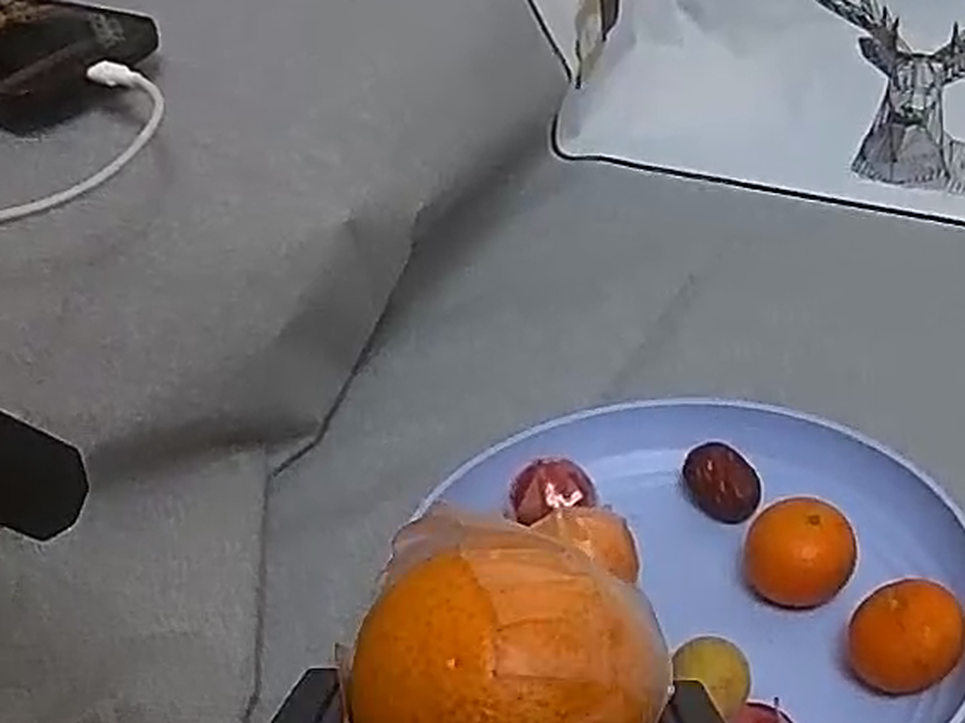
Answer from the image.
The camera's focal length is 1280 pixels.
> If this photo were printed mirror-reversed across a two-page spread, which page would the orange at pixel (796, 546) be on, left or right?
left
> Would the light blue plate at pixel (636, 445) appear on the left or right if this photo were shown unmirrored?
right
